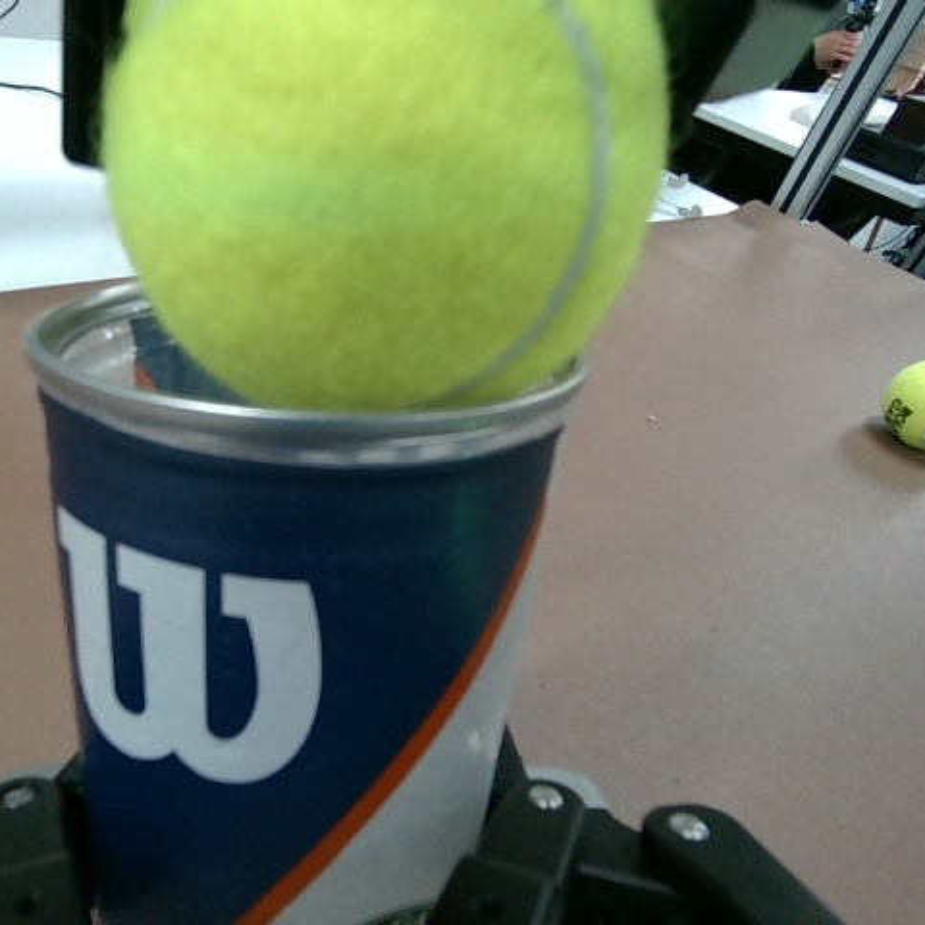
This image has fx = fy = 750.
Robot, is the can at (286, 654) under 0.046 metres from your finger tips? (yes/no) No
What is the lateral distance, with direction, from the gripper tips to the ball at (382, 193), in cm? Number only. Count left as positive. -1.3
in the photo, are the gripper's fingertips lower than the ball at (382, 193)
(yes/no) Yes
